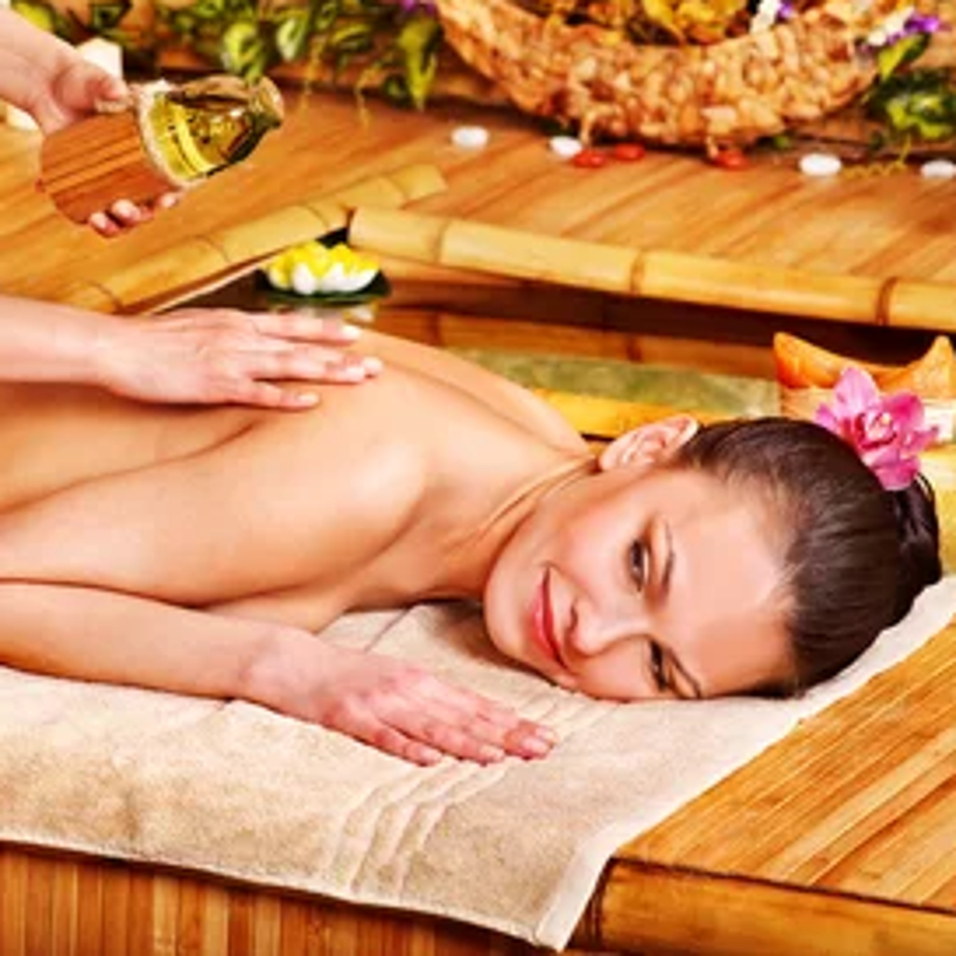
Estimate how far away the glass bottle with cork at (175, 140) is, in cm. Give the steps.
Edges: (41, 189), (277, 89)
Real size ≈ 25.6 cm
Size in the image = √((277 − 41)² + (189 − 89)²) = 256 px
Focal length ≈ 3660 px
Depth = focal length × real size ÷ size in the image = 3660 × 25.6 ÷ 256 = 366.0 cm
